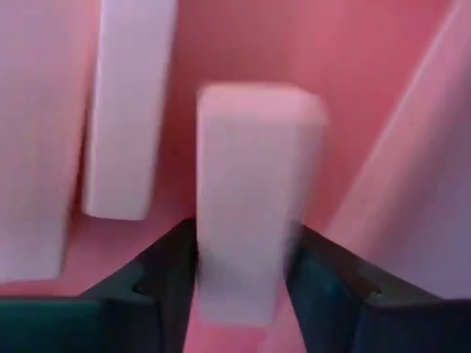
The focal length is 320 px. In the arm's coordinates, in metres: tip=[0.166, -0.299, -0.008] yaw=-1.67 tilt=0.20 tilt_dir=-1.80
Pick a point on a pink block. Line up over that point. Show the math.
Pink block: at (254, 196)
Spot straight below the gripper: (241, 234)
Error right in the picture ≈ -0.002 m
Error up in the picture ≈ 0.023 m
Picture right, in the arm's axes = (cos(yaw), sin(yaw)) = (cos(-1.67), sin(-1.67)) = (-0.099, -0.995)
Picture up, in the arm's axes = (-sin(yaw), cos(yaw)) = (0.995, -0.099)
Move = error right × picture right + error up × picture up = -0.002 × (-0.099, -0.995) + 0.023 × (0.995, -0.099) = (0.023, 0.000) m
Target = tip + move = (0.166, -0.299) + (0.023, 0.000) = (0.189, -0.299) m
Distance to move = √(0.023² + 0.000²) = 0.023 m
Lined up before moving (within 0.02 m)? 0.023 ≥ 0.02, so no
